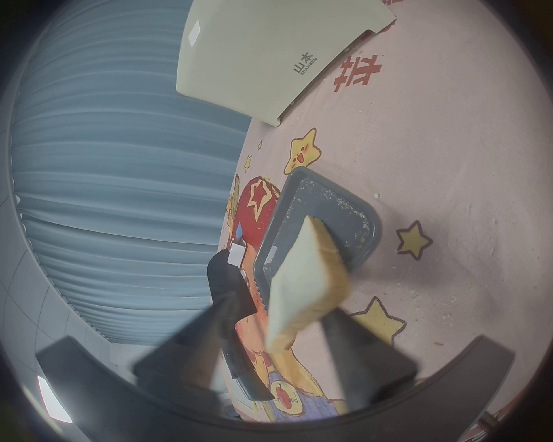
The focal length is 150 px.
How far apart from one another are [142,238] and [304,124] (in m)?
1.23

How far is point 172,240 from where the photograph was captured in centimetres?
93.4

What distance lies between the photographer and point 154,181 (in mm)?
712

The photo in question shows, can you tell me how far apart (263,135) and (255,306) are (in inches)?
11.88

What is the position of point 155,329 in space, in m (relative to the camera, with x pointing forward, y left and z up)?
(1.624, 1.921, -1.734)

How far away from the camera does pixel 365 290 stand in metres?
0.08

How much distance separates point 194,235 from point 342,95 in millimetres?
1143

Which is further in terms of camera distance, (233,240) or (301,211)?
(233,240)

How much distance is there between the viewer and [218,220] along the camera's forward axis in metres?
1.06

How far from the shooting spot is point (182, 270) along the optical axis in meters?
1.17

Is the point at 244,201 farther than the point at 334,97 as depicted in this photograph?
Yes

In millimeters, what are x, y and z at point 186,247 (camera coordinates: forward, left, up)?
(1040, 690, -210)

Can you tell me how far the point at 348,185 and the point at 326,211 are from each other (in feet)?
0.08

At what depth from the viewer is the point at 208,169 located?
0.81m

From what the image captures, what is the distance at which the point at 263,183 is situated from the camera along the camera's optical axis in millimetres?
235

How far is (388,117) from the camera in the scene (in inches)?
2.87

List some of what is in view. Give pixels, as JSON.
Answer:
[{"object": "bread", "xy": [302, 281]}]

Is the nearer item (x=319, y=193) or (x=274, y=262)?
(x=319, y=193)
